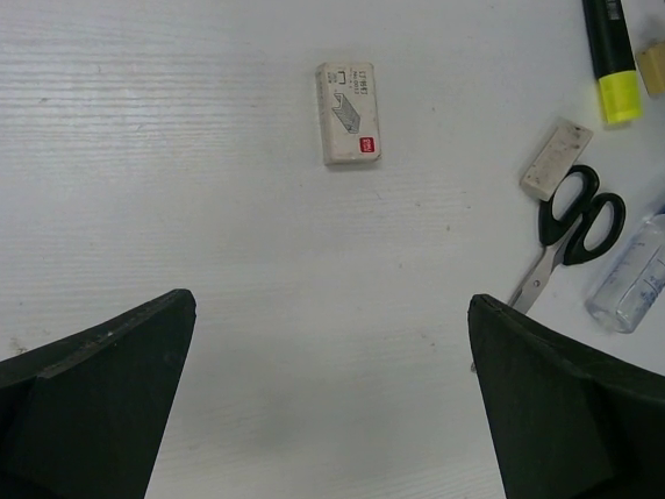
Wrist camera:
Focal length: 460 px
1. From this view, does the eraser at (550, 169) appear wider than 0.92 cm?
yes
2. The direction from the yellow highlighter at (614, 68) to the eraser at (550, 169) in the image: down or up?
down
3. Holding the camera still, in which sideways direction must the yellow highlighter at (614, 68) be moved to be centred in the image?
left
